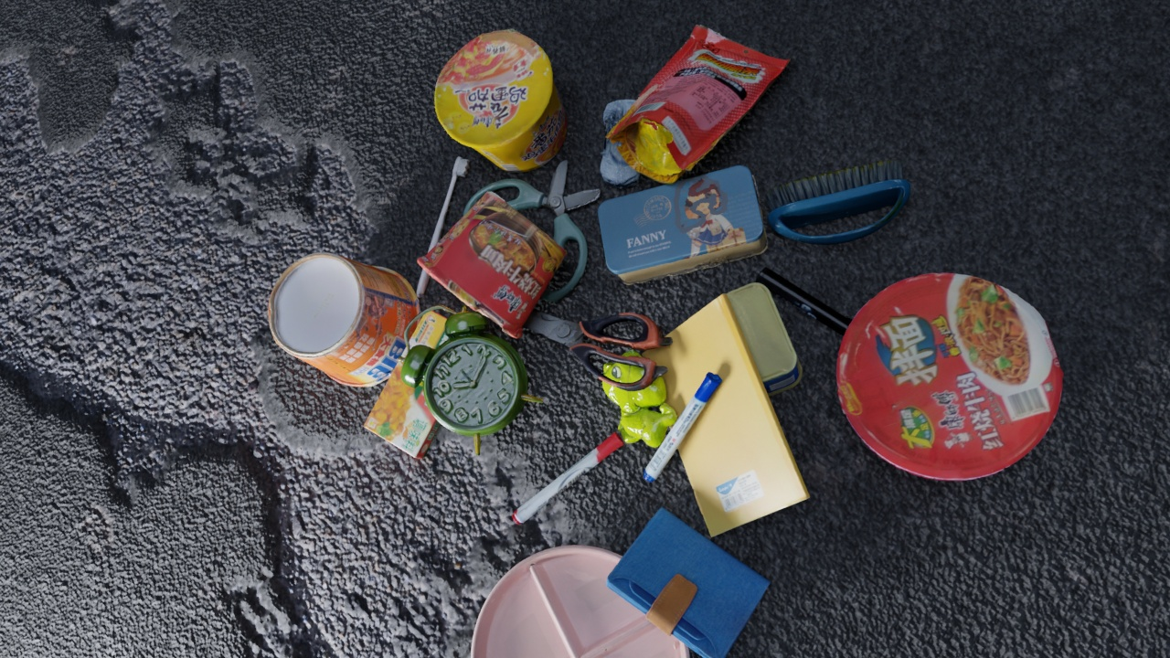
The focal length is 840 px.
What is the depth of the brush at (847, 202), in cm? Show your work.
Edges: (768, 222), (910, 190)
Physical span parallel to the image plane ≈ 14.9 cm
Span in pixels = √((910 - 768)² + (222 - 190)²) = 146 px
Depth = focal length · physical span / span in pixels = 840 · 14.9 / 146 = 85.7 cm
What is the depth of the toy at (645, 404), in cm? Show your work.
Edges: (625, 364), (654, 448)
Physical span parallel to the image plane ≈ 9.4 cm
Span in pixels = √((654 - 625)² + (448 - 364)²) = 89 px
Depth = focal length · physical span / span in pixels = 840 · 9.4 / 89 = 88.7 cm
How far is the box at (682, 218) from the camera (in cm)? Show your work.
Edges: (602, 247), (759, 207)
Physical span parallel to the image plane ≈ 17.4 cm
Span in pixels = √((759 - 602)² + (247 - 207)²) = 162 px
Depth = focal length · physical span / span in pixels = 840 · 17.4 / 162 = 90.2 cm
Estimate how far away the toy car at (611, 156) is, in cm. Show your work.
Edges: (615, 100), (621, 187)
Physical span parallel to the image plane ≈ 9.9 cm
Span in pixels = √((621 - 615)² + (187 - 100)²) = 87 px
Depth = focal length · physical span / span in pixels = 840 · 9.9 / 87 = 95.6 cm
